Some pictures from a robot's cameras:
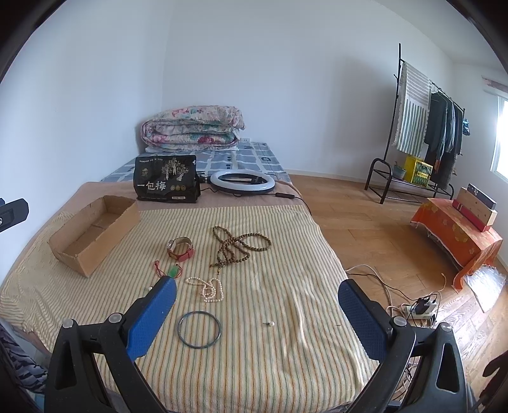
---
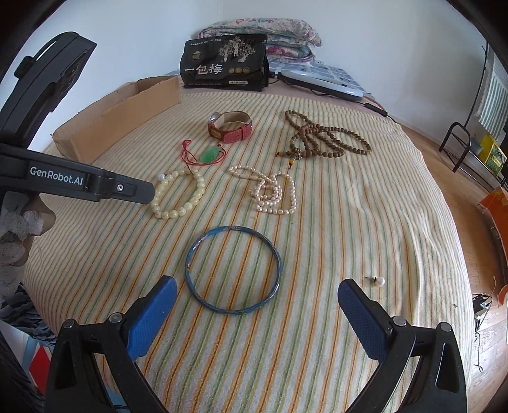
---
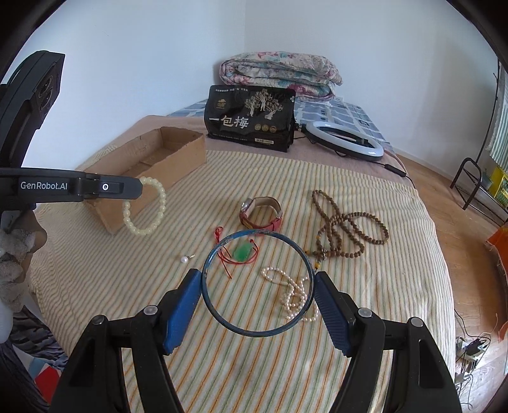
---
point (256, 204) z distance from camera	0.29 metres
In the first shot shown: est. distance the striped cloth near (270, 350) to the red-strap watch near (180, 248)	0.29 metres
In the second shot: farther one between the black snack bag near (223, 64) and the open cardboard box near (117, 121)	the black snack bag
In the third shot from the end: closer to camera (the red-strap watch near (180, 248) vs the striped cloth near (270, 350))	the striped cloth
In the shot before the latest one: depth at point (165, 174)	0.19 metres
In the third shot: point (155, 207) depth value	0.29 metres
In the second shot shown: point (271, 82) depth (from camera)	0.45 metres
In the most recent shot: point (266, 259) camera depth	0.24 metres
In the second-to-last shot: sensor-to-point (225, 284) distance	0.13 metres
